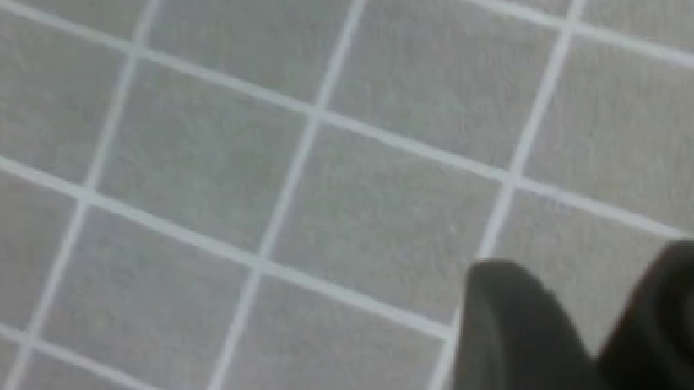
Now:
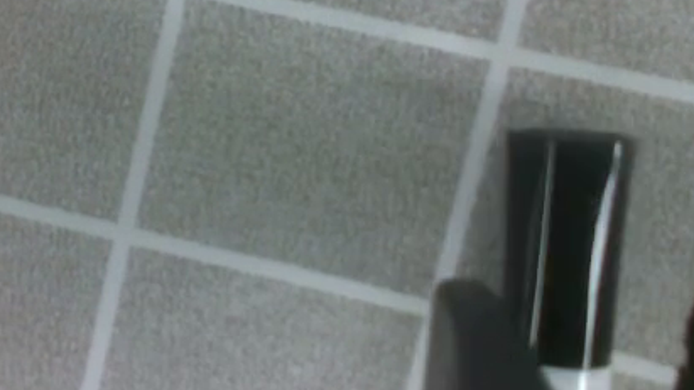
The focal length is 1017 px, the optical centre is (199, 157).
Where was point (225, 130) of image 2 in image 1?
[391, 56]
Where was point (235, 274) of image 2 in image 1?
[386, 145]
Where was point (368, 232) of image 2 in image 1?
[474, 126]
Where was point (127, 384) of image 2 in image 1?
[306, 208]
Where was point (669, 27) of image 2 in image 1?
[670, 20]
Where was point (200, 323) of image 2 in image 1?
[359, 174]
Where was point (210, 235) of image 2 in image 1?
[372, 119]
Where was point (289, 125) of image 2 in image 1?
[432, 56]
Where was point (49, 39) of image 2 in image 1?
out of view
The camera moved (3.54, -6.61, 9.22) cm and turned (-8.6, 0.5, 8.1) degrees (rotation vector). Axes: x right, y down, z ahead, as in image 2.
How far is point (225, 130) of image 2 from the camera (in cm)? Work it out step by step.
Same point in image 1: (391, 56)
Lens distortion: small
Without the rotation = (391, 56) rotated by (8.6, -0.5, -8.1) degrees = (360, -127)
Shift in y = -127 - 130 = -257 px
Pixels from centre = -127 - 157 = -284 px
Depth = (focal length * move down - pixels from centre * move ahead) / shift = (1017 * (-6.61) - (-284) * 9.22) / (-257) = (-6722.37 - (-2618.48)) / (-257) = -4103.89 / (-257) = 16.0 cm
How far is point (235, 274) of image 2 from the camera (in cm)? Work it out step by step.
Same point in image 1: (386, 145)
Lens distortion: small
Without the rotation = (386, 145) rotated by (8.6, -0.5, -8.1) degrees = (365, -35)
Shift in y = -35 - 274 = -309 px
Pixels from centre = -35 - 157 = -192 px
Depth = (focal length * move down - pixels from centre * move ahead) / shift = (1017 * (-6.61) - (-192) * 9.22) / (-309) = (-6722.37 - (-1770.24)) / (-309) = -4952.13 / (-309) = 16.0 cm
